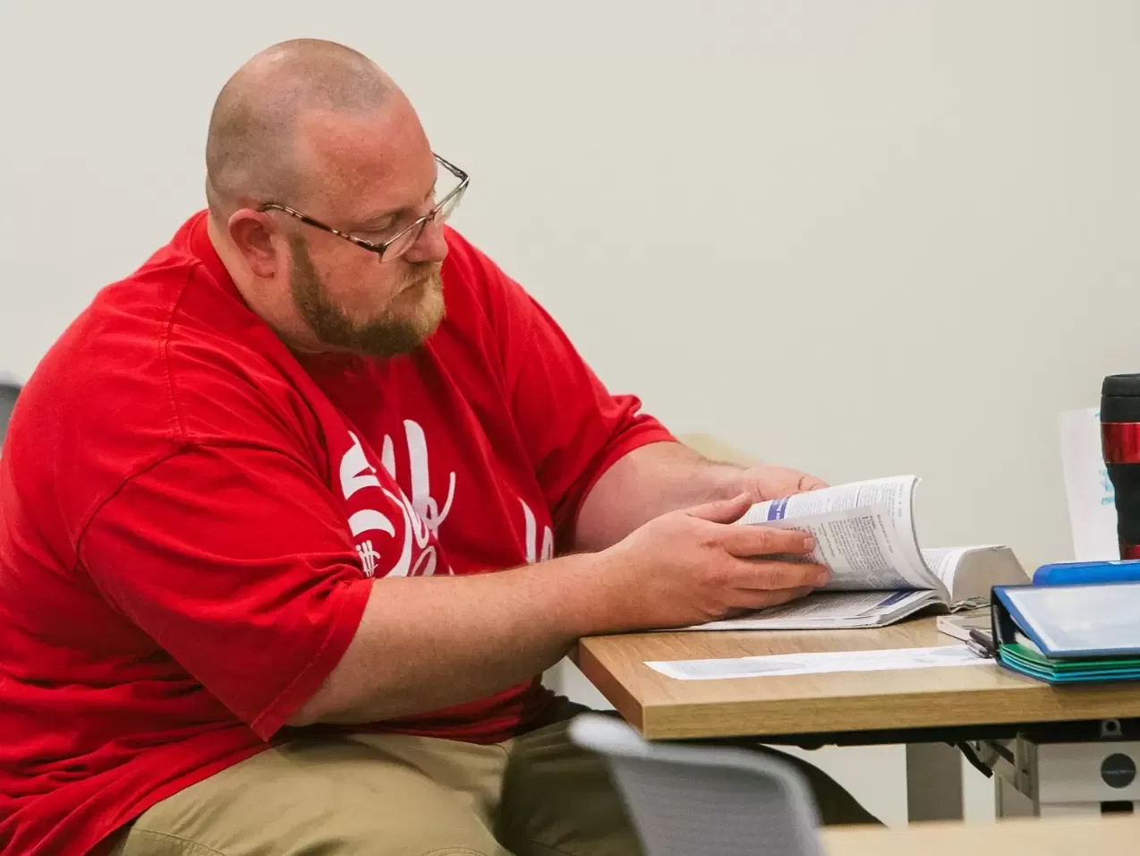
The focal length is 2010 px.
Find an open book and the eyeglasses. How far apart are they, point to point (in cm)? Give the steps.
Open book: pixel (872, 560), depth ≈ 148.6 cm
Eyeglasses: pixel (399, 236), depth ≈ 163.4 cm
Offset across the image ≈ 44.2 cm
Depth offset = 163.4 - 148.6 = 14.8 cm
Distance = √(offset across the image² + depth offset²) = √(44.2² + 14.8²) = 46.6 cm
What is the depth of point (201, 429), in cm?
147.5
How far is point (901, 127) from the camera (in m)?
2.419
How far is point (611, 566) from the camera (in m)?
1.475
